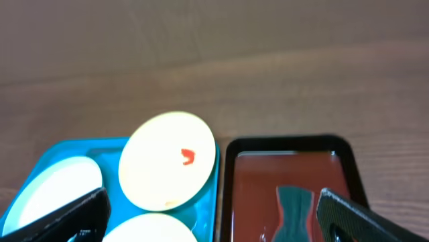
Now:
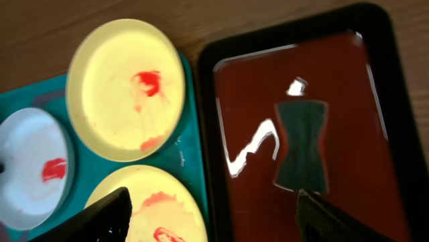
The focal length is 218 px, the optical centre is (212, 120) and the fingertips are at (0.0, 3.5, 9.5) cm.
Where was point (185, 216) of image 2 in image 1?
out of view
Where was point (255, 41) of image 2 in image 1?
[268, 143]
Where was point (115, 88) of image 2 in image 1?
[160, 154]
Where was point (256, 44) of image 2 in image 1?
[268, 145]
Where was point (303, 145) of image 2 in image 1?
[295, 218]
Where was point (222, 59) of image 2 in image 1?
[243, 151]
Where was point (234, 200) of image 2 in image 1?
out of view
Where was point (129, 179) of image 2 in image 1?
[148, 224]
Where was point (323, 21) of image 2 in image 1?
[311, 140]
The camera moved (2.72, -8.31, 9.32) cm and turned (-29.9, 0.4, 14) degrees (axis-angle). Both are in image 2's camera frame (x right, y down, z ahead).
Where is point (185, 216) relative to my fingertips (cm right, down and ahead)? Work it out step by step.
Same point in image 1: out of view, so can't triangulate
Depth ≈ 26.0 cm
Right of the camera = (x - centre x) · depth / focal length = (185 - 212) · 26.0 / 218 = -3.2 cm
Down from the camera = (y - centre y) · depth / focal length = (216 - 120) · 26.0 / 218 = 11.4 cm
Offset = (right, down, depth) - fingertips = (-3.2, 11.4, 26.0) - (0.0, 3.5, 9.5) = (-3.2, 7.9, 16.5) cm
Would the fingertips close on that exact spot? no
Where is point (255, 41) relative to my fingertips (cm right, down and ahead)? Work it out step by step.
Same point in image 1: (268, 143)
Lens distortion: small
Corrected for the turn = (268, 143) rotated by (29.9, -0.4, -14) degrees = (261, 8)
Shift in y = 8 - 41 = -33 px
Pixels from centre = 8 - 120 = -112 px
Depth = (focal length · move down - pixels from centre · move ahead) / shift = (218 · (-8.31) - (-112) · 9.32) / (-33) = (-1811.58 - (-1043.84)) / (-33) = -767.74 / (-33) = 23.3 cm
Right of the camera = (x - centre x) · depth / focal length = (255 - 212) · 23.3 / 218 = 4.6 cm
Down from the camera = (y - centre y) · depth / focal length = (41 - 120) · 23.3 / 218 = -8.4 cm
Offset = (right, down, depth) - fingertips = (4.6, -8.4, 23.3) - (0.0, 3.5, 9.5) = (4.6, -11.9, 13.8) cm
Would the fingertips close on that exact spot? no
